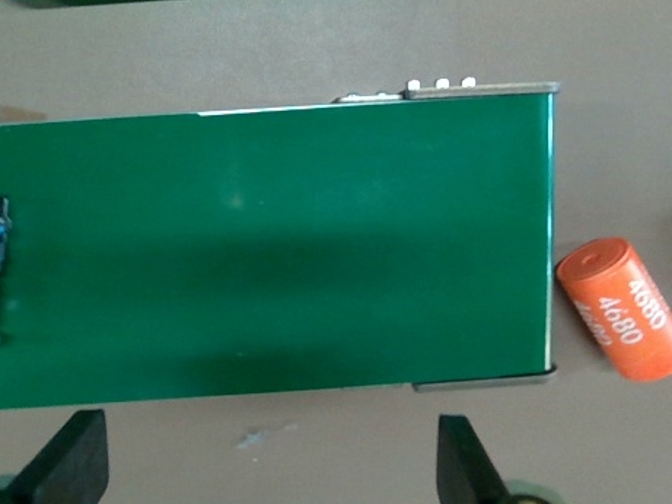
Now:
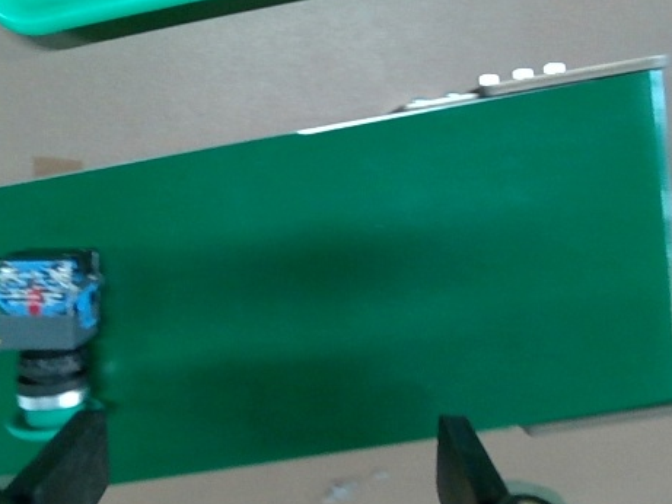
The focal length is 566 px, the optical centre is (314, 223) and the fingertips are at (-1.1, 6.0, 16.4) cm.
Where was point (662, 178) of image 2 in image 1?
[546, 187]
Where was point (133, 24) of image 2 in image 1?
out of view
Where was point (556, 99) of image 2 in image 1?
[465, 109]
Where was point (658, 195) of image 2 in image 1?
[544, 204]
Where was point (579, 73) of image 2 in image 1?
[487, 89]
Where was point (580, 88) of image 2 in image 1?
[487, 101]
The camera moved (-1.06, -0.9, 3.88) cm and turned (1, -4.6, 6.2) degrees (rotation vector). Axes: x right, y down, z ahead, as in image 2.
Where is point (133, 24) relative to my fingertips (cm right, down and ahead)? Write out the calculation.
In image 1: out of view, so can't triangulate
Depth ≈ 30.8 cm
Right of the camera ≈ -9.9 cm
Down from the camera ≈ -11.0 cm
Offset = (right, down, depth) − fingertips = (-9.9, -11.0, 30.8) − (-1.1, 6.0, 16.4) = (-8.8, -17.0, 14.4) cm
Would closing now pinch that exact spot? no
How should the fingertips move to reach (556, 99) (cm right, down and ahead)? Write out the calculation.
In image 1: (465, 109)
Lens distortion: small
Without the rotation = (465, 109) rotated by (-1, 4.6, -6.2) degrees = (501, 98)
Parallax in x = 501 − 556 = -55 px
Pixels from centre = 501 − 314 = 187 px
Depth = (focal length × move right − pixels from centre × move ahead) ÷ parallax = (566 × (-1.06) − 187 × 3.88) ÷ (-55) = (-599.96 − 725.56) ÷ (-55) = -1325.52 ÷ (-55) = 24.1 cm
Right of the camera = (x − centre x) × depth ÷ focal length = (556 − 314) × 24.1 ÷ 566 = 10.3 cm
Down from the camera = (y − centre y) × depth ÷ focal length = (99 − 223) × 24.1 ÷ 566 = -5.3 cm
Offset = (right, down, depth) − fingertips = (10.3, -5.3, 24.1) − (-1.1, 6.0, 16.4) = (11.4, -11.3, 7.7) cm
Would closing now pinch that exact spot? no
